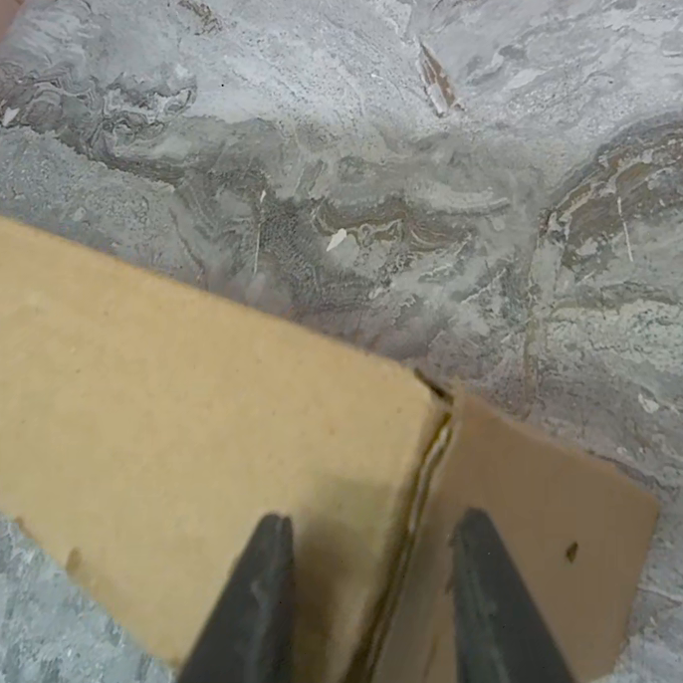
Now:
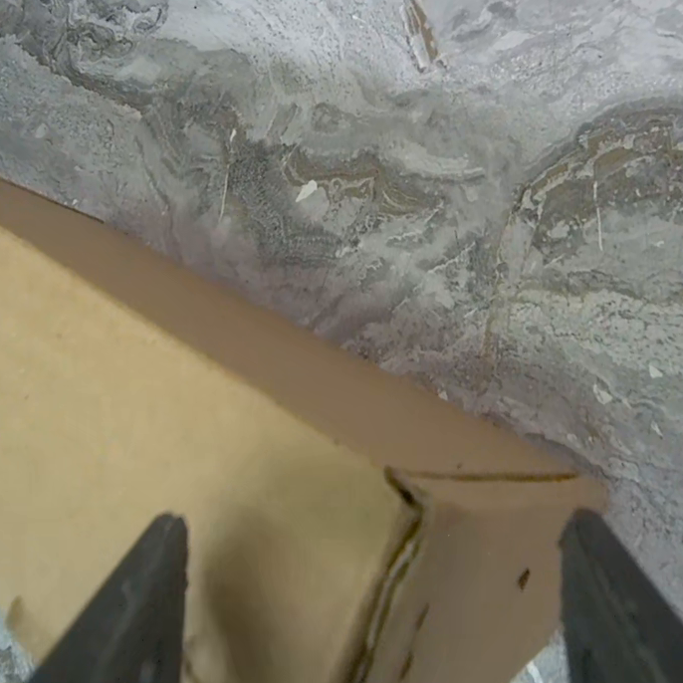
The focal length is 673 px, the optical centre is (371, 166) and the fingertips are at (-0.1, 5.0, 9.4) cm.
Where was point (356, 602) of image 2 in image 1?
[396, 489]
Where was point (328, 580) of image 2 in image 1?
[367, 474]
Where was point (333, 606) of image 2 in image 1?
[374, 495]
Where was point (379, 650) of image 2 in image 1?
[420, 542]
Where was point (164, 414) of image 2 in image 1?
[206, 361]
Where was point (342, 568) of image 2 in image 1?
[380, 462]
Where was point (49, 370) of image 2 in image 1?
[100, 346]
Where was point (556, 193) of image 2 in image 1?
[581, 213]
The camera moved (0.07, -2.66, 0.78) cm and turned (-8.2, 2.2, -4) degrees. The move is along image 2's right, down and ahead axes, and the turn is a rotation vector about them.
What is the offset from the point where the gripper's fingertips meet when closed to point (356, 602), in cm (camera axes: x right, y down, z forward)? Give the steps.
Same point in image 1: (396, 489)
Lens distortion: small
Corrected for the turn = (396, 489) rotated by (8.2, -2.2, 4) degrees = (351, 377)
Disparity in y = 377 - 602 = -225 px
Pixels from centre = 377 - 166 = 211 px
Depth = (focal length × move down - pixels from centre × move ahead) / disparity = (673 × (-2.66) - 211 × 0.78) / (-225) = (-1790.18 - 164.58) / (-225) = -1954.76 / (-225) = 8.7 cm
Right of the camera ≈ -0.2 cm
Down from the camera ≈ 5.3 cm
Offset = (right, down, depth) - fingertips = (-0.2, 5.3, 8.7) - (-0.1, 5.0, 9.4) = (-0.1, 0.3, -0.7) cm
Between the fingers? yes
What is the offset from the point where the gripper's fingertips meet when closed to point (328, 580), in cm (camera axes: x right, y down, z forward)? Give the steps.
Same point in image 1: (367, 474)
Lens distortion: small
Corrected for the turn = (367, 474) rotated by (8.2, -2.2, 4) degrees = (325, 363)
Disparity in y = 363 - 580 = -217 px
Pixels from centre = 363 - 166 = 197 px
Depth = (focal length × move down - pixels from centre × move ahead) / disparity = (673 × (-2.66) - 197 × 0.78) / (-217) = (-1790.18 - 153.66) / (-217) = -1943.84 / (-217) = 9.0 cm
Right of the camera ≈ -0.6 cm
Down from the camera ≈ 5.2 cm
Offset = (right, down, depth) - fingertips = (-0.6, 5.2, 9.0) - (-0.1, 5.0, 9.4) = (-0.5, 0.2, -0.4) cm
Between the fingers? yes
